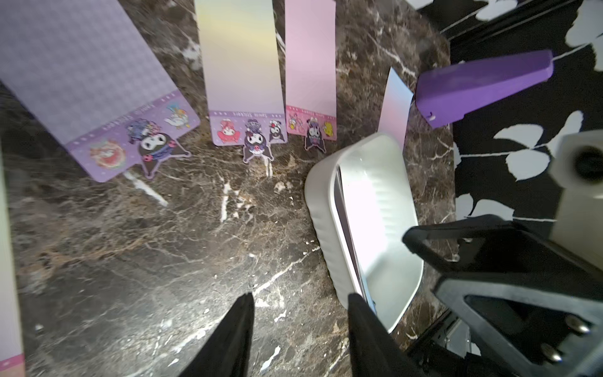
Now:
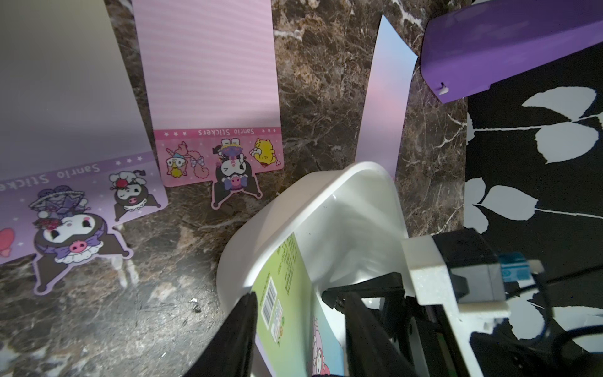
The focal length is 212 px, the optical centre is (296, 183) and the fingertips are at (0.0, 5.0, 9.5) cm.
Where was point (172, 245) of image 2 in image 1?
[286, 163]
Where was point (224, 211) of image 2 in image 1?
[308, 154]
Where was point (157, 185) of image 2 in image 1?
[284, 130]
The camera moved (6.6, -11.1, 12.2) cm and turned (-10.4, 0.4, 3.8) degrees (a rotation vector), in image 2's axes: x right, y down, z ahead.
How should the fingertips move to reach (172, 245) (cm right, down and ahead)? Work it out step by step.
In image 1: (286, 163)
Lens distortion: small
Without the rotation = (286, 163) rotated by (10.4, -0.4, -3.8) degrees = (281, 124)
Parallax in y = 124 - 245 = -121 px
Pixels from centre = 124 - 183 = -59 px
Depth = (focal length * move down - pixels from centre * move ahead) / parallax = (212 * (-11.1) - (-59) * 12.2) / (-121) = (-2353.2 - (-719.8)) / (-121) = -1633.4 / (-121) = 13.5 cm
Right of the camera ≈ -7.9 cm
Down from the camera ≈ 3.7 cm
Offset = (right, down, depth) - fingertips = (-7.9, 3.7, 13.5) - (0.0, 5.0, 9.5) = (-7.9, -1.3, 4.0) cm
If I closed now, would that point be between the fingertips? no
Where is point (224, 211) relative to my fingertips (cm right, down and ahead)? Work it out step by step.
In image 1: (308, 154)
Lens distortion: small
Without the rotation = (308, 154) rotated by (10.4, -0.4, -3.8) degrees = (304, 113)
Parallax in y = 113 - 211 = -98 px
Pixels from centre = 113 - 183 = -70 px
Depth = (focal length * move down - pixels from centre * move ahead) / parallax = (212 * (-11.1) - (-70) * 12.2) / (-98) = (-2353.2 - (-854)) / (-98) = -1499.2 / (-98) = 15.3 cm
Right of the camera = (x - centre x) * depth / focal length = (224 - 296) * 15.3 / 212 = -5.2 cm
Down from the camera = (y - centre y) * depth / focal length = (211 - 183) * 15.3 / 212 = 2.0 cm
Offset = (right, down, depth) - fingertips = (-5.2, 2.0, 15.3) - (0.0, 5.0, 9.5) = (-5.2, -3.0, 5.8) cm
If I closed now, would that point be between the fingertips? no
